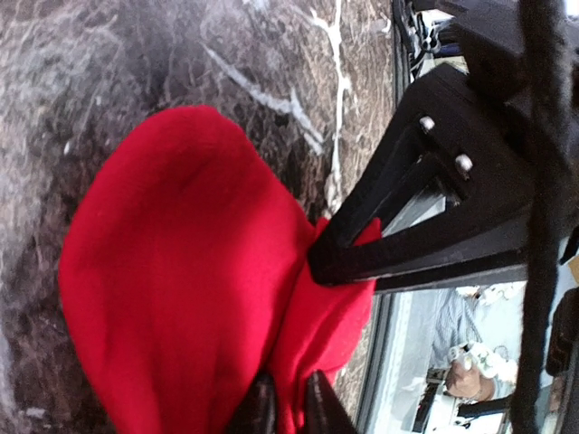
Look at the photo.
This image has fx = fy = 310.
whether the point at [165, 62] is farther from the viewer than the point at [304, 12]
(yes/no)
No
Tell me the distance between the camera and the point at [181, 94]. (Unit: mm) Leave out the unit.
69
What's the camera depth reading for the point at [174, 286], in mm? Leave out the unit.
67
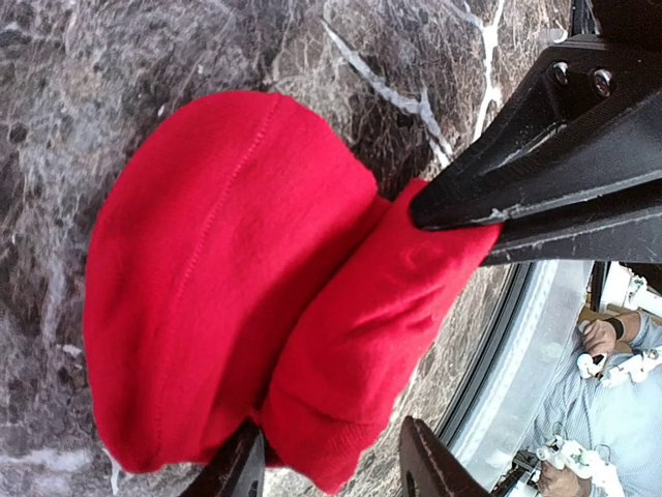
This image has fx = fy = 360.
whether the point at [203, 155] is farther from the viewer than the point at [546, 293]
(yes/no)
No
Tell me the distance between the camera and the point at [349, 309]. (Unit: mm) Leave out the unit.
72
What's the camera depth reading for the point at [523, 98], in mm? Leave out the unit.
84
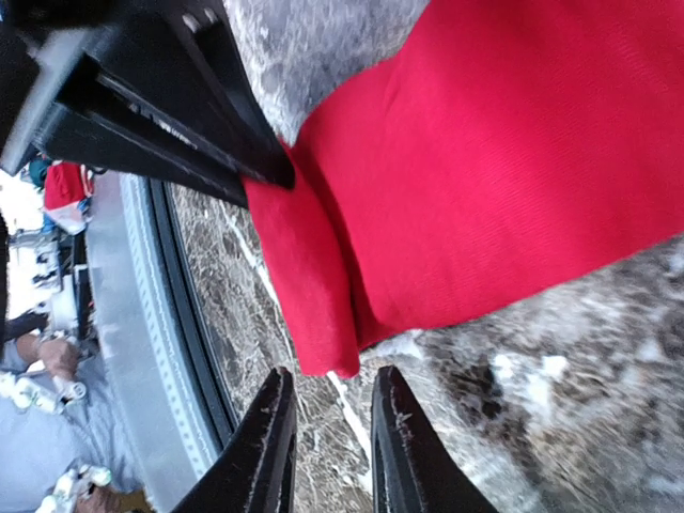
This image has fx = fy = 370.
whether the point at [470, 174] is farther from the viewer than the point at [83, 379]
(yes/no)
No
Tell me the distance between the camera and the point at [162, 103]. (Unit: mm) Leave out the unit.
77
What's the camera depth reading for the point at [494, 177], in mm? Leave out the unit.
79
